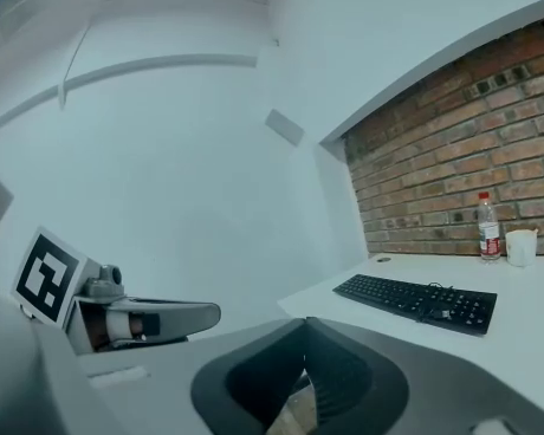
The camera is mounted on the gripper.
the depth at the point at [332, 104] in centimeters? Say it as you would aloud. Seventy-four centimetres.
Which one is closer to the lens, the point at [330, 200] or the point at [445, 315], in this image? The point at [445, 315].
I want to know how far the point at [312, 247] is from the camera. In centimeters, please. Say it as you would aloud. Ninety-four centimetres.
Compare the depth of the point at [397, 147] and the point at [457, 268]; which is closer to the camera? The point at [457, 268].
I'd like to know the distance between the point at [332, 104] and the point at [445, 315]. In centimeters, please. Say it as you would aloud. Ninety centimetres.
Estimate the camera's range to the point at [332, 73]. In centimeters, please. Say it as you would aloud. Sixty-nine centimetres.
Estimate how far the point at [457, 268] lies from the point at [397, 147] in the physical scene. In centimeters, please. Say it as you would aloud. Fifty-four centimetres.
